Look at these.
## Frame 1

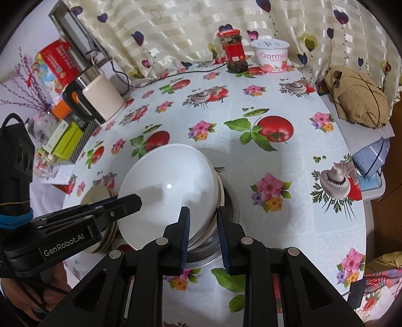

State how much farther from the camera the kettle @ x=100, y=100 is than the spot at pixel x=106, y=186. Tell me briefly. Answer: 103 mm farther.
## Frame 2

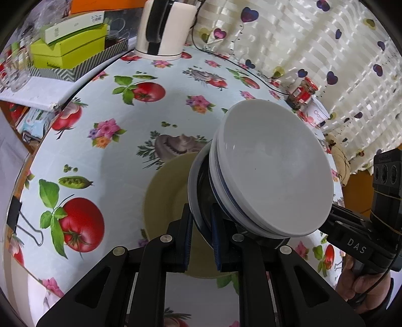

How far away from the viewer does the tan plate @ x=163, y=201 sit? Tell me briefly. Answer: 158 mm.
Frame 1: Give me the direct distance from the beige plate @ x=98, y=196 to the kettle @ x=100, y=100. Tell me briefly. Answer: About 374 mm.
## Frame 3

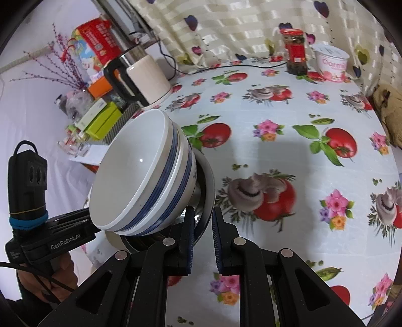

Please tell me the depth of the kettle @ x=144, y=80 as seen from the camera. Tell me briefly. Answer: Depth: 430 mm.
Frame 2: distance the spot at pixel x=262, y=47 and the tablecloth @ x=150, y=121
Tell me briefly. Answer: Close to 506 mm.
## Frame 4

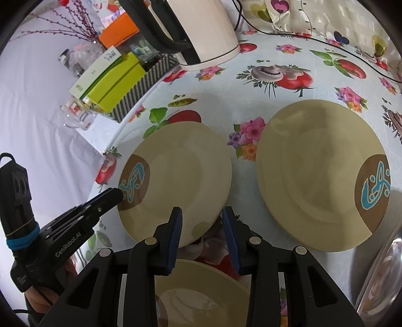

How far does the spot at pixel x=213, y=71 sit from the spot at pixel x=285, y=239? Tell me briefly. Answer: Estimated: 279 mm.
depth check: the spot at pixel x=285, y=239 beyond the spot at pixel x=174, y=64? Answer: No
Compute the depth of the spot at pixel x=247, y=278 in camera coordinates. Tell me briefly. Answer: 105 mm from the camera.
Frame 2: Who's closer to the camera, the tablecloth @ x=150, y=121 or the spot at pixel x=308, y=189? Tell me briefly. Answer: Pretty sure it's the spot at pixel x=308, y=189.
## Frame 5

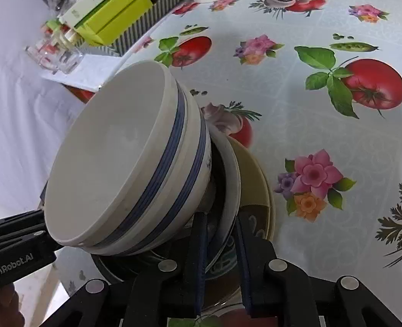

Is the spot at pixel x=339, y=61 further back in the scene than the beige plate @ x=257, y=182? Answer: Yes
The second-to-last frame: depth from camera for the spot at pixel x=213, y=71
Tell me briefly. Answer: Maybe 241 mm.
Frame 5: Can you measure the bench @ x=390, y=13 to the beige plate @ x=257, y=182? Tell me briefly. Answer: 303 mm
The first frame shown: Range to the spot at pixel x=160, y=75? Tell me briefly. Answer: I'd estimate 561 mm.
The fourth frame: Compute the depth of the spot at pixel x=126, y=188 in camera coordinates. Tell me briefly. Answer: Around 182 mm.
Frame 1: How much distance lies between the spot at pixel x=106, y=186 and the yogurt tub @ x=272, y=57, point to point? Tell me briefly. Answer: That's roughly 540 mm.
